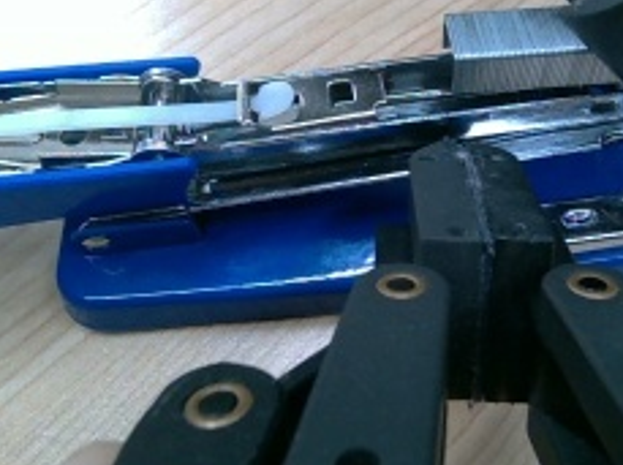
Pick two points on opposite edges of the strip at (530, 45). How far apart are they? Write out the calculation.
True span ~ 1.4 cm
Edges: (529, 9), (533, 85)
Apparent span = sqrt((533 - 529)**2 + (85 - 9)**2) = 76 px
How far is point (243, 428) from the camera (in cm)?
4.9
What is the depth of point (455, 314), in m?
0.07
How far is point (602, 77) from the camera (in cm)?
10.3
